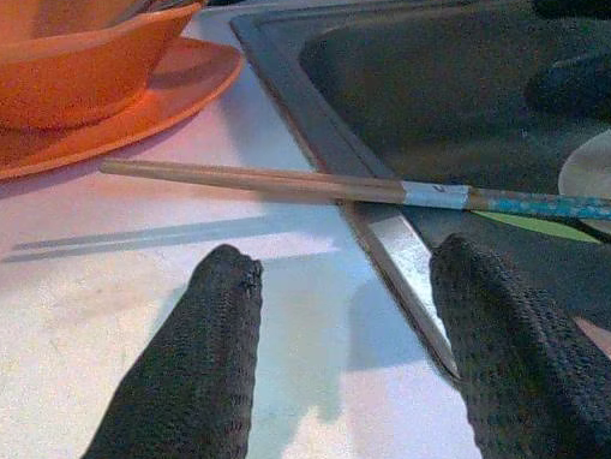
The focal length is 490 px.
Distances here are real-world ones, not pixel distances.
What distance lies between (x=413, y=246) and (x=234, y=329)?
0.397 feet

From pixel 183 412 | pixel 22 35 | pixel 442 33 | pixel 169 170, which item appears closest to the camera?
pixel 183 412

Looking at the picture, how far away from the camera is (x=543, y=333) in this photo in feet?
0.23

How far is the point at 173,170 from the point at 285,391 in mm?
91

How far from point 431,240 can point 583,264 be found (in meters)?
0.06

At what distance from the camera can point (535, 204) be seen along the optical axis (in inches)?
8.49

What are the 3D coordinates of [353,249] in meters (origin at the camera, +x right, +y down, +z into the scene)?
(0.019, 0.008, 0.191)

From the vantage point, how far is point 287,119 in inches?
11.21

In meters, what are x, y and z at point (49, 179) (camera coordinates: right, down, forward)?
(-0.124, -0.024, 0.235)

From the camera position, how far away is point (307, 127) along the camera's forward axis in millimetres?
273

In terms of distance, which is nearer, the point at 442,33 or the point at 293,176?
the point at 293,176

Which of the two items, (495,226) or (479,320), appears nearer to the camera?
(479,320)

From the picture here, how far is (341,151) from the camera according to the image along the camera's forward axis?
0.825 ft

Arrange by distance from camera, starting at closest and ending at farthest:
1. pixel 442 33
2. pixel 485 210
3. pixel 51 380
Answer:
pixel 51 380 → pixel 485 210 → pixel 442 33

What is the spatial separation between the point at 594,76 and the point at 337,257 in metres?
0.11

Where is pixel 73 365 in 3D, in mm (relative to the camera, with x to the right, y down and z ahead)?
(-73, 43, 152)

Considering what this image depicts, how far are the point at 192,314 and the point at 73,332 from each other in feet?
0.35

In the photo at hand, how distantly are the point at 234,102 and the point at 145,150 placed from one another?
7.4 centimetres

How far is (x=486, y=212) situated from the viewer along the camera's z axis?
0.21 metres

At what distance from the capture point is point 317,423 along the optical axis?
13.6 cm

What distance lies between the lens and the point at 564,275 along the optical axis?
0.580 feet

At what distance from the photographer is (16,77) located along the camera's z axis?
210mm

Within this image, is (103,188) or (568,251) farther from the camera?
(103,188)
